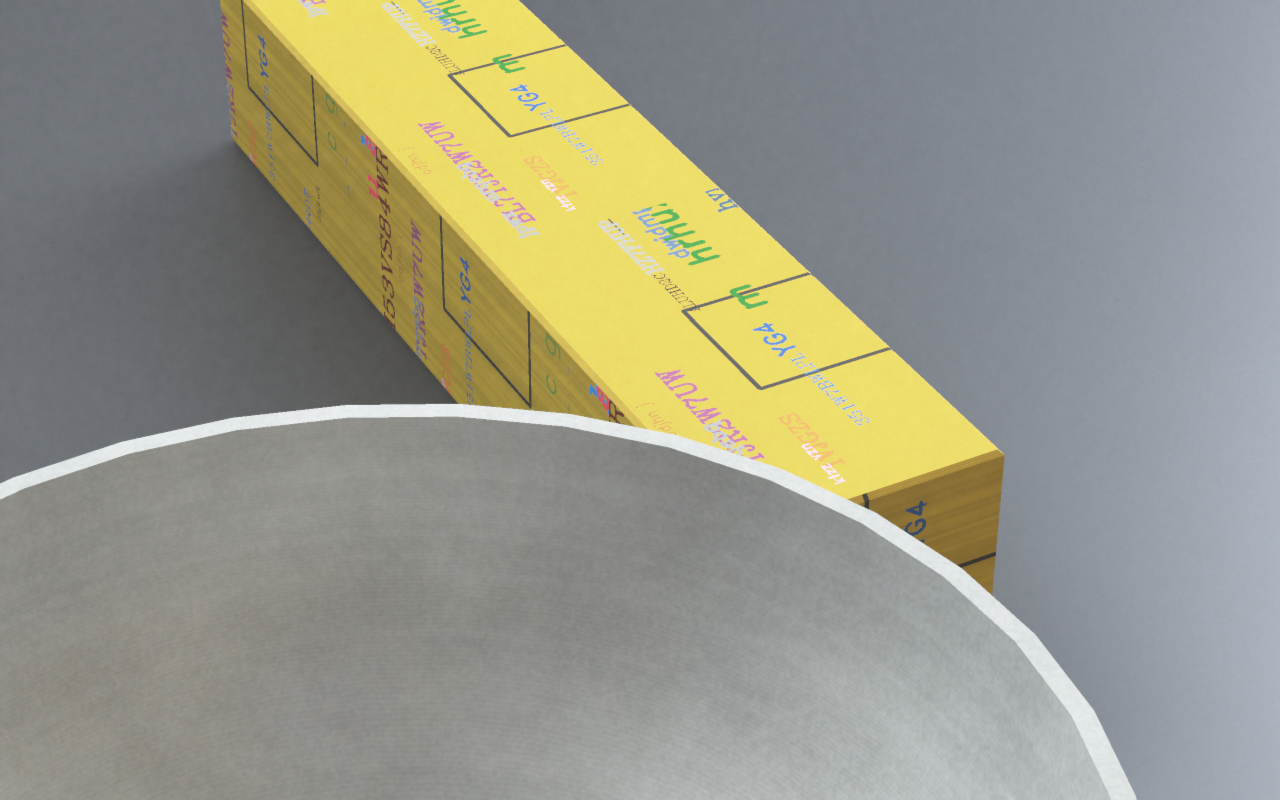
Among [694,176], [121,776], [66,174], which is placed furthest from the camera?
[66,174]

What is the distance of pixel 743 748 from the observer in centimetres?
43.0

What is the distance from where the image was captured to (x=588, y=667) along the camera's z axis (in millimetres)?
440

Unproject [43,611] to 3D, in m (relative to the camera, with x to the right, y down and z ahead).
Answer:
(-0.081, 0.029, 0.427)

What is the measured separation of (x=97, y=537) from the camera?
1.408 ft

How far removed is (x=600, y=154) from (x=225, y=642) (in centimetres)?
13.3

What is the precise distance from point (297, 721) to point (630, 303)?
96mm

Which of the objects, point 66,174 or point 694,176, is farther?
point 66,174

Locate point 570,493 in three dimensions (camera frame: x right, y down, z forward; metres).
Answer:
(-0.010, 0.013, 0.437)

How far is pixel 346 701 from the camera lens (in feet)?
1.45

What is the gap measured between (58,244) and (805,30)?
0.536ft

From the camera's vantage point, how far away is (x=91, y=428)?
1.751 feet

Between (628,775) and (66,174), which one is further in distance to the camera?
(66,174)

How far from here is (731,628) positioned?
1.417 feet

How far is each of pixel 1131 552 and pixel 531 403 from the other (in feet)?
0.33

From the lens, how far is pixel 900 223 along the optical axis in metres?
0.59

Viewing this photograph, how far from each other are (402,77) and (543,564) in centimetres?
14.4

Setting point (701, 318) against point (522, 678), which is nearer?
point (522, 678)

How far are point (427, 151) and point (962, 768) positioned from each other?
0.18 m

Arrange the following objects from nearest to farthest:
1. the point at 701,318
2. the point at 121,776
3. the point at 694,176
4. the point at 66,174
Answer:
the point at 121,776 → the point at 701,318 → the point at 694,176 → the point at 66,174

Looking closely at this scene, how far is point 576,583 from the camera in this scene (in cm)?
44.0

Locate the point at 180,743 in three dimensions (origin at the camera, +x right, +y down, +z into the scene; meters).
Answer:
(-0.063, 0.047, 0.435)

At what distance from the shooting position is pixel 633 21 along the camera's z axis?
25.64 inches
